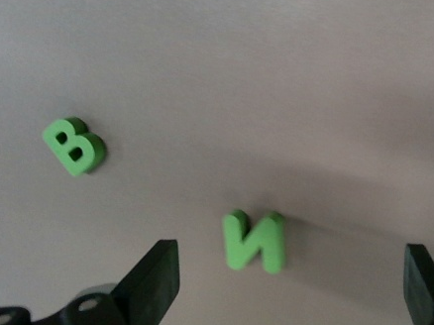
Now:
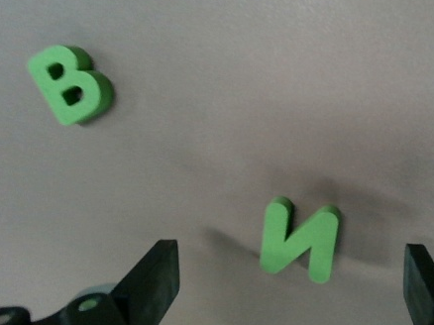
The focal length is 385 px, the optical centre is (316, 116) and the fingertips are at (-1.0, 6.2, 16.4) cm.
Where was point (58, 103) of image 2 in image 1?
[67, 160]
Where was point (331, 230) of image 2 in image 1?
[273, 232]
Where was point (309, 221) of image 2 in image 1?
[258, 226]
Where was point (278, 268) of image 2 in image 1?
[239, 265]
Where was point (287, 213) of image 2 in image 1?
[241, 222]
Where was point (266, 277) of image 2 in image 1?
[233, 273]
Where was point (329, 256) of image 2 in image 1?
[278, 251]
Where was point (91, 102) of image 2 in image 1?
[89, 157]
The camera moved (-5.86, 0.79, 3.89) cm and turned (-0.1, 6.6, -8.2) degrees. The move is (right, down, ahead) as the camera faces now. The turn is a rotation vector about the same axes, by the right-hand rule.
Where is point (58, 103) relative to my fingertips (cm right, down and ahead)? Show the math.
Match in image 1: (67, 160)
Lens distortion: small
Corrected for the turn = (67, 160) rotated by (0.1, -6.6, 8.2) degrees = (-5, 121)
Shift in x = -5 - 58 = -63 px
Pixels from centre = -5 - 316 = -321 px
Depth = (focal length × move right - pixels from centre × move ahead) / shift = (385 × (-5.86) - (-321) × 3.89) / (-63) = (-2256.1 - (-1248.69)) / (-63) = -1007.41 / (-63) = 16.0 cm
Right of the camera = (x - centre x) × depth / focal length = (58 - 316) × 16.0 / 385 = -10.7 cm
Down from the camera = (y - centre y) × depth / focal length = (103 - 116) × 16.0 / 385 = -0.5 cm
Offset = (right, down, depth) - fingertips = (-10.7, -0.5, 16.0) - (-1.0, 6.2, 16.4) = (-9.7, -6.7, -0.4) cm
Between the fingers? no
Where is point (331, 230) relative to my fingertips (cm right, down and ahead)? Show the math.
Match in image 1: (273, 232)
Lens distortion: small
Corrected for the turn = (273, 232) rotated by (0.1, -6.6, 8.2) degrees = (211, 223)
Shift in x = 211 - 331 = -120 px
Pixels from centre = 211 - 316 = -105 px
Depth = (focal length × move right - pixels from centre × move ahead) / shift = (385 × (-5.86) - (-105) × 3.89) / (-120) = (-2256.1 - (-408.45)) / (-120) = -1847.65 / (-120) = 15.4 cm
Right of the camera = (x - centre x) × depth / focal length = (331 - 316) × 15.4 / 385 = 0.6 cm
Down from the camera = (y - centre y) × depth / focal length = (230 - 116) × 15.4 / 385 = 4.6 cm
Offset = (right, down, depth) - fingertips = (0.6, 4.6, 15.4) - (-1.0, 6.2, 16.4) = (1.6, -1.6, -1.0) cm
Between the fingers? maybe
